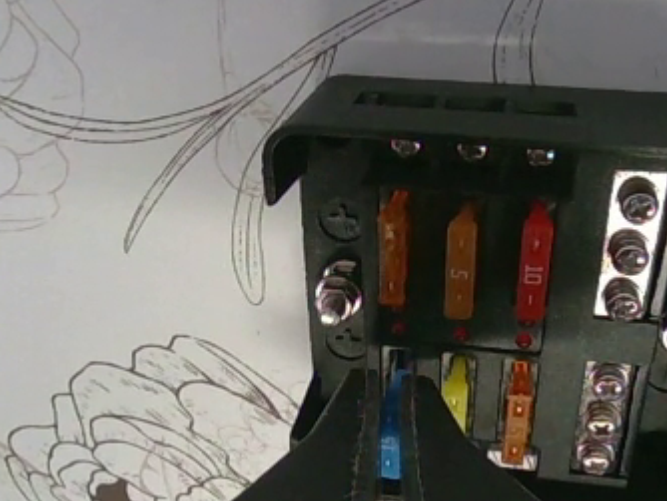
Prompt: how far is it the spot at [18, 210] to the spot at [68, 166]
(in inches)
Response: roughly 0.8 in

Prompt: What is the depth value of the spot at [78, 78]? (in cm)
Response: Close to 17.7 cm.

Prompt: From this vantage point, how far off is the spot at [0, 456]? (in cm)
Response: That's 24.5 cm.

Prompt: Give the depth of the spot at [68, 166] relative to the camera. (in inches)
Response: Around 7.4 in.

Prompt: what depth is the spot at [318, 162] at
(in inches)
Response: The camera is 5.8 in from the spot at [318, 162].

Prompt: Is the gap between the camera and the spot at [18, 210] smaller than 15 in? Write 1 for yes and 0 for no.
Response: 1

